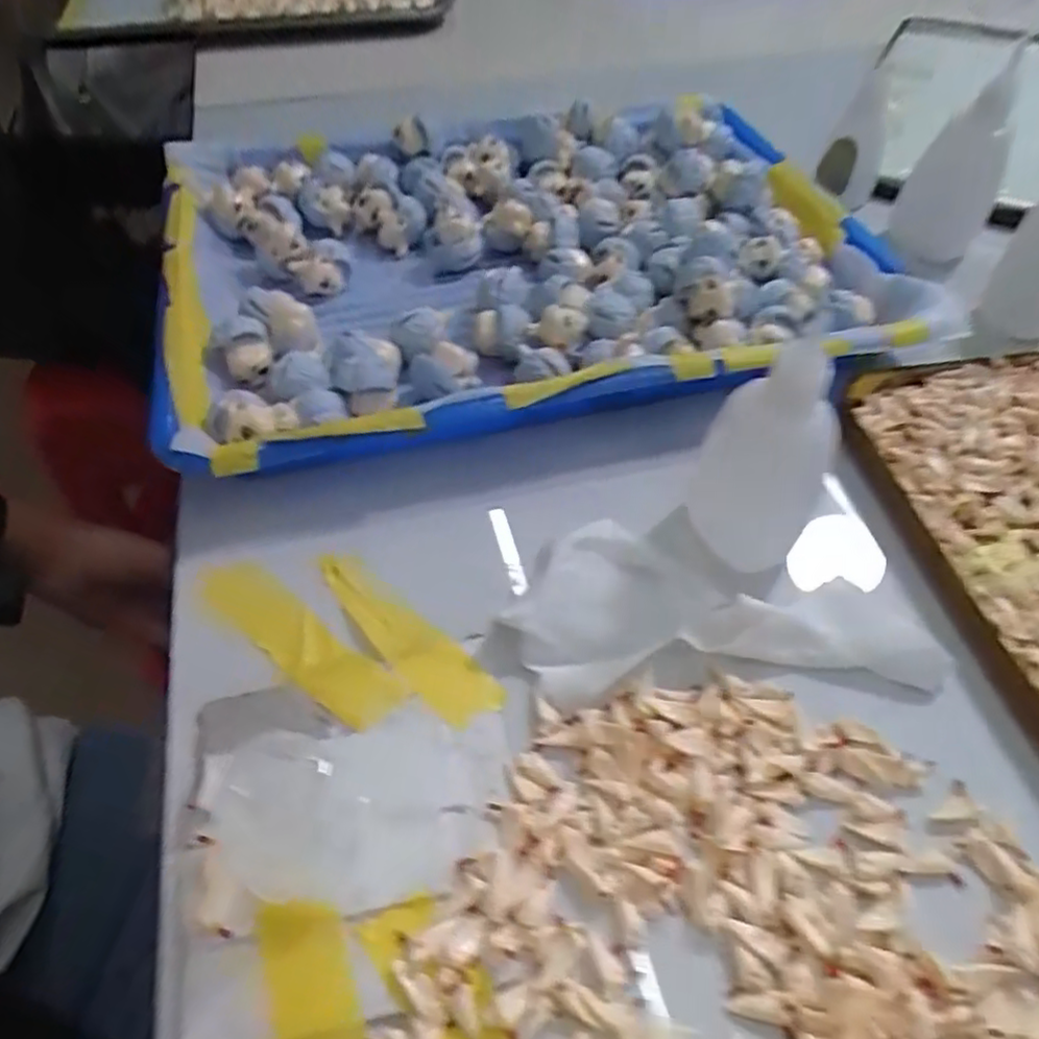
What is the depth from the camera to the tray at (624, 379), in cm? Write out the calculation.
Edge pixels: (149, 440), (956, 302)
True span across the line of sight ≈ 40.8 cm
Span in the image = √((956 - 149)² + (440 - 302)²) = 819 px
Focal length ≈ 710 px
Depth = focal length · true span / span in the image = 710 · 40.8 / 819 = 35.4 cm
